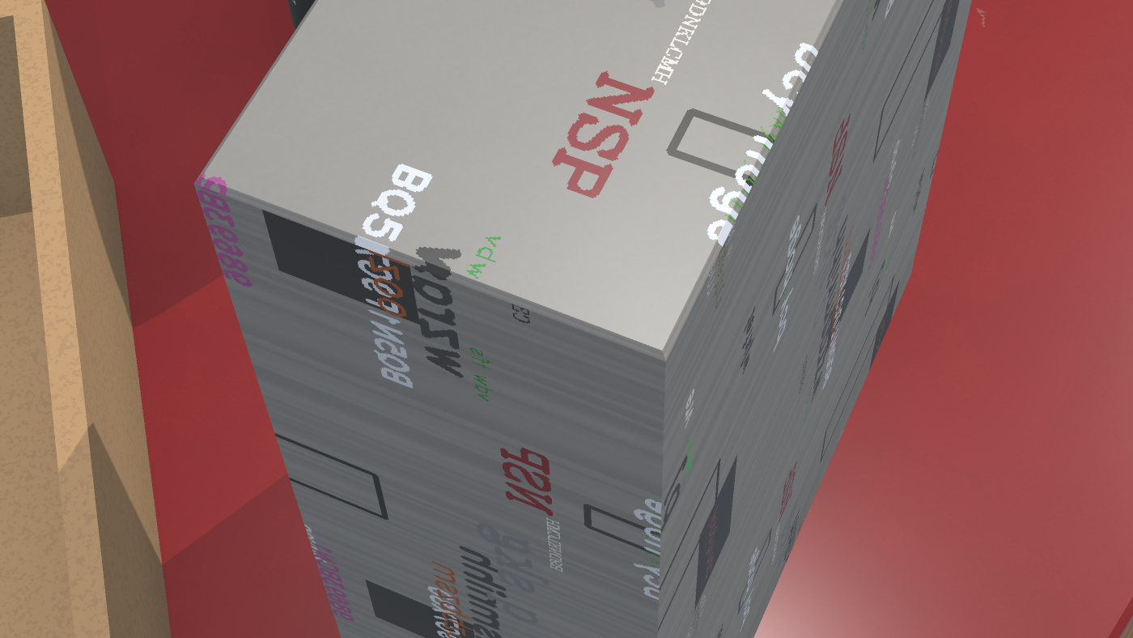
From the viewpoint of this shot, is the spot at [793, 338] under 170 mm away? No.
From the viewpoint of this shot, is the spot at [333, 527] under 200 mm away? No.
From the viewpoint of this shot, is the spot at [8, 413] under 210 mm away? No.
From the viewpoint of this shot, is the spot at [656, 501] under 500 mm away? Yes.
